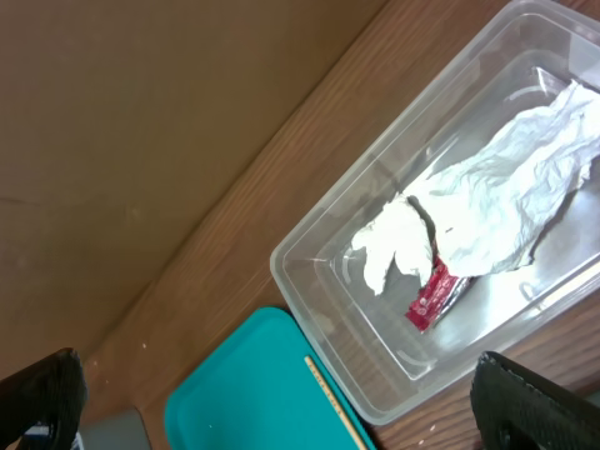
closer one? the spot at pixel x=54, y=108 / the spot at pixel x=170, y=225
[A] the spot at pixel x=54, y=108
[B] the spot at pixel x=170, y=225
[A]
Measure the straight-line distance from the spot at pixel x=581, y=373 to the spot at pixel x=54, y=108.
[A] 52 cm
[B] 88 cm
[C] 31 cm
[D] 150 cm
[A]
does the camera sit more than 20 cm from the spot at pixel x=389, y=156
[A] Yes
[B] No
[A]
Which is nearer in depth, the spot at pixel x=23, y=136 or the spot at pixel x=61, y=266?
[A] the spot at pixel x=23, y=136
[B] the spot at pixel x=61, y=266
[A]
